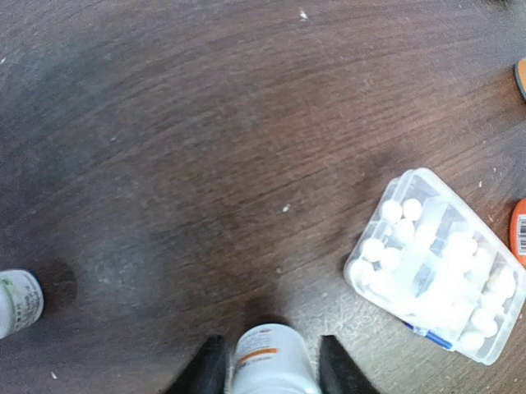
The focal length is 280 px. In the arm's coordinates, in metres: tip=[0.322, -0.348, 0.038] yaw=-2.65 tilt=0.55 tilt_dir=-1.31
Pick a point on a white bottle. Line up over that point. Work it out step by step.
White bottle: pixel (273, 363)
Spot straight below the gripper: (273, 348)
Offset right in the picture ~ -0.001 m
Offset up in the picture ~ -0.003 m
Picture right, in the arm's axes = (cos(yaw), sin(yaw)) = (cos(-2.65), sin(-2.65)) = (-0.882, -0.472)
Picture up, in the arm's axes = (-sin(yaw), cos(yaw)) = (0.472, -0.882)
Move = offset right * picture right + offset up * picture up = -0.001 * (-0.882, -0.472) + (-0.003) * (0.472, -0.882) = (-0.001, 0.003) m
New position = tip + move = (0.322, -0.348) + (-0.001, 0.003) = (0.321, -0.345) m
Length of the move = sqrt((-0.001)**2 + 0.003**2) = 0.003 m
Lined up before the move (within 0.02 m)? 0.003 < 0.02, so yes
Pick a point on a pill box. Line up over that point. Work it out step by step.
Pill box: pixel (454, 282)
Spot straight below the gripper: (273, 348)
Offset right in the picture ~ 0.107 m
Offset up in the picture ~ 0.013 m
Picture right, in the arm's axes = (cos(yaw), sin(yaw)) = (cos(-2.65), sin(-2.65)) = (-0.882, -0.472)
Picture up, in the arm's axes = (-sin(yaw), cos(yaw)) = (0.472, -0.882)
Move = offset right * picture right + offset up * picture up = 0.107 * (-0.882, -0.472) + 0.013 * (0.472, -0.882) = (-0.088, -0.062) m
New position = tip + move = (0.322, -0.348) + (-0.088, -0.062) = (0.234, -0.410) m
Length of the move = sqrt((-0.088)**2 + (-0.062)**2) = 0.108 m
Lined up before the move (within 0.02 m)? 0.108 >= 0.02, so no
